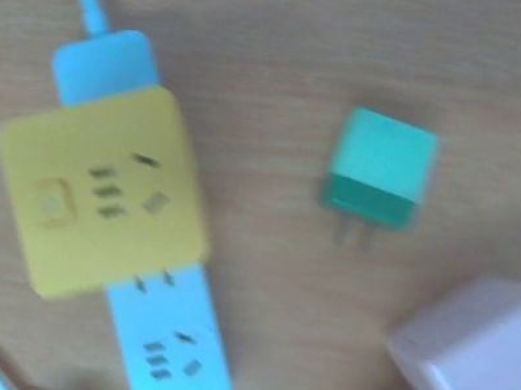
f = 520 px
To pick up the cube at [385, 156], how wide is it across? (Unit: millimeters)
42
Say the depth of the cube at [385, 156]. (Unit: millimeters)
225
